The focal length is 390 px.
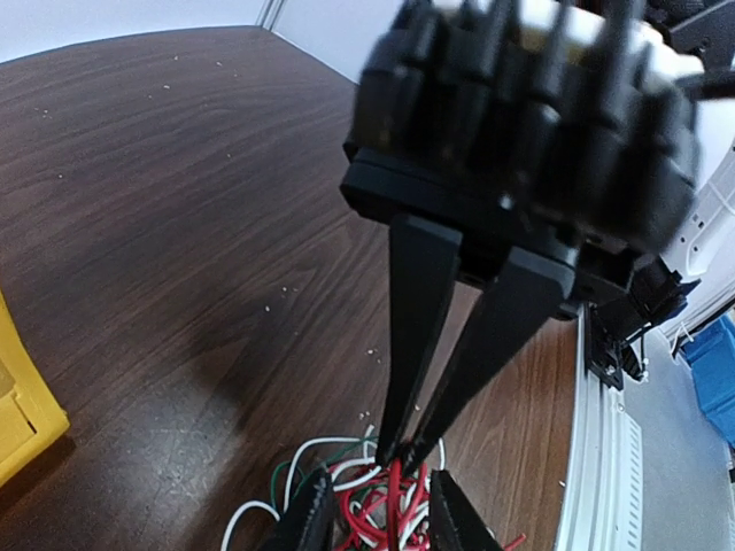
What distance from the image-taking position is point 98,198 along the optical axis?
22.1 cm

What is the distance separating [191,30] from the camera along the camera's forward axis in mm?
452

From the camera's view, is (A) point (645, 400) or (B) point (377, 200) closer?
(B) point (377, 200)

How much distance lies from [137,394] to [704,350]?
0.900m

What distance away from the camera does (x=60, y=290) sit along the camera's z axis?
172mm

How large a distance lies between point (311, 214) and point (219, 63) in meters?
0.291

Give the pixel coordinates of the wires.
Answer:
(395, 505)

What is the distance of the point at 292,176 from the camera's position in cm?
34.1

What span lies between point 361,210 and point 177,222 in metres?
0.188

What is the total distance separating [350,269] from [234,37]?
0.474 m

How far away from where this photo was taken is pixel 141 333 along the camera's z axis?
0.619 ft

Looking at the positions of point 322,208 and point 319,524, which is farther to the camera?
point 322,208

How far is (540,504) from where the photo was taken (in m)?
0.246

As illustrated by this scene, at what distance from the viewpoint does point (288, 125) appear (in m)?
0.394

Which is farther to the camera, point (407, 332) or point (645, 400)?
point (645, 400)

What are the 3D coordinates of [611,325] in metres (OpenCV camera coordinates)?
(0.303, 0.050, 0.438)

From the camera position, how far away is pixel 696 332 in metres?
0.570

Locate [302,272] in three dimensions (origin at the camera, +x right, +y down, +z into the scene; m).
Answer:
(-0.054, -0.010, 0.276)
